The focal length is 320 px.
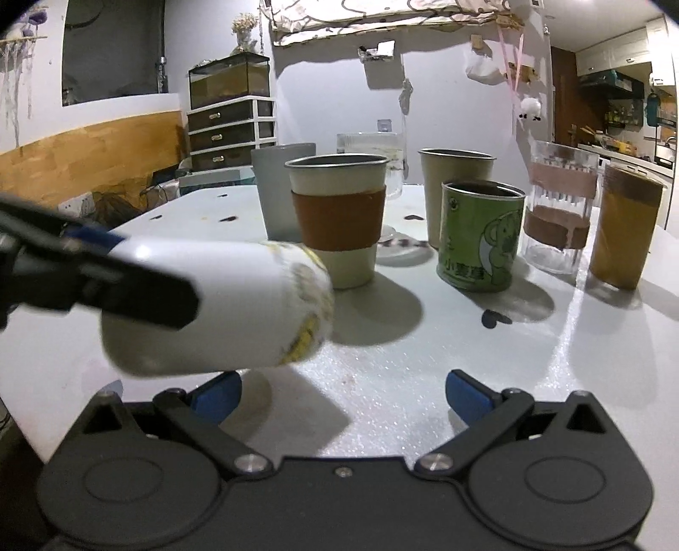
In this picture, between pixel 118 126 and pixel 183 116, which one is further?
pixel 183 116

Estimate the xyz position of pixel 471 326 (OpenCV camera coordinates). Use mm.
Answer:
(89, 23, 212)

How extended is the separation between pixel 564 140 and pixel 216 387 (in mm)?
3539

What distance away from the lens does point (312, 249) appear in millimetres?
250

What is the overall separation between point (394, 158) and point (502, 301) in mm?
184

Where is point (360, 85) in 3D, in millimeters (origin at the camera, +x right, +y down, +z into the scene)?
(55, -831, 1056)

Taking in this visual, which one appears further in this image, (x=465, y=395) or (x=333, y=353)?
(x=333, y=353)

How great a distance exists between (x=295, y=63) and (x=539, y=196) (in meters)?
1.25

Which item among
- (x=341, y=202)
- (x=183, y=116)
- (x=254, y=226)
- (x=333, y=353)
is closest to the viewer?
(x=333, y=353)

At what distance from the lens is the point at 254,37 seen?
38.78 inches

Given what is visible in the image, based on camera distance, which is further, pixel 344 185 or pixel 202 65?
pixel 202 65

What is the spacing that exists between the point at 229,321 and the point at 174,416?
1.88 inches

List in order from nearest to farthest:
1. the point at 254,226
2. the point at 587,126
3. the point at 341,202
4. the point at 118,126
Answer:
1. the point at 341,202
2. the point at 254,226
3. the point at 118,126
4. the point at 587,126

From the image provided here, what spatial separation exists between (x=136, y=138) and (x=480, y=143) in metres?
1.46

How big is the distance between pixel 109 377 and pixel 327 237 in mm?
197

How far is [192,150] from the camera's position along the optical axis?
113.0cm

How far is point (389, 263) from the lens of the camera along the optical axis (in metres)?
0.31

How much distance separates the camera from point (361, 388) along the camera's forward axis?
6.69 inches

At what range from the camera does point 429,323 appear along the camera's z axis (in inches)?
8.61

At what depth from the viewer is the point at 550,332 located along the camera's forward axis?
19.7cm

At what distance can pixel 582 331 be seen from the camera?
0.19 m

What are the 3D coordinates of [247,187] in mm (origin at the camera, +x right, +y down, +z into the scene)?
(-242, -260, 715)

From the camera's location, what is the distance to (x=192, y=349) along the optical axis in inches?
4.21
